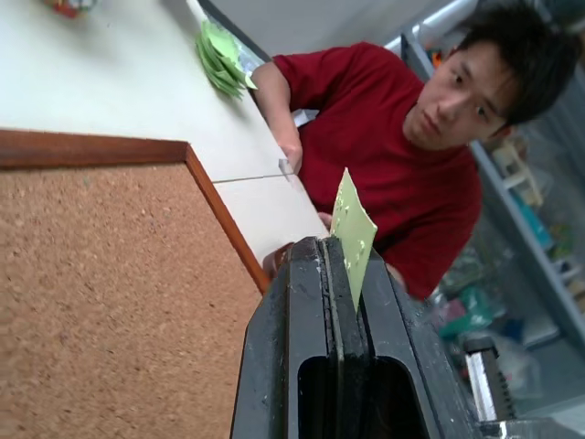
distance camera the green note @ (353, 231)
Report lengths in centimetres.
Maybe 8.5 centimetres.
Guess how far pixel (410, 150) is from the lens. Report lengths in centimetres.
It's roughly 77.7 centimetres from the lens.
distance from camera to pixel (160, 380)? Report lengths in centimetres.
16.1 centimetres.
